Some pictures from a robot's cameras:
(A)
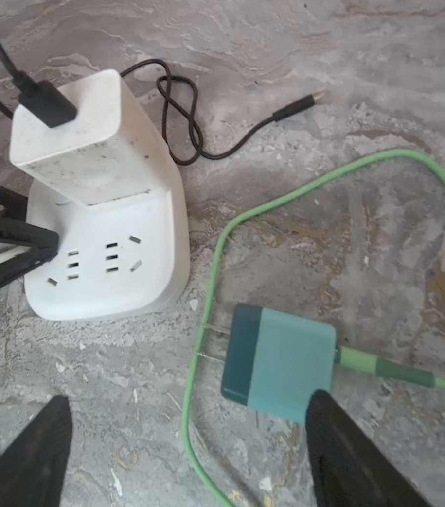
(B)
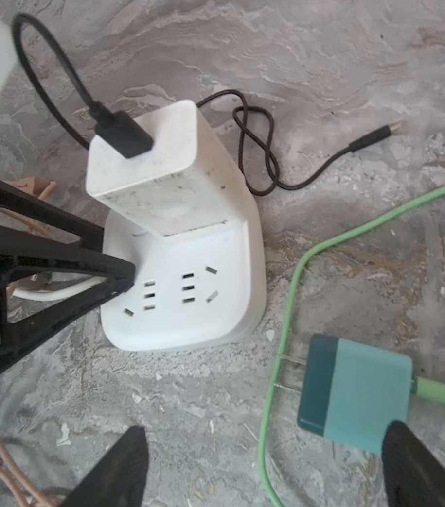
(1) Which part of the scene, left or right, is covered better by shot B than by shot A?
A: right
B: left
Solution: B
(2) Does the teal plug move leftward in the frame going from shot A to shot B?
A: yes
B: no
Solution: B
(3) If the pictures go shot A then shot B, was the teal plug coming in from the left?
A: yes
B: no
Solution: A
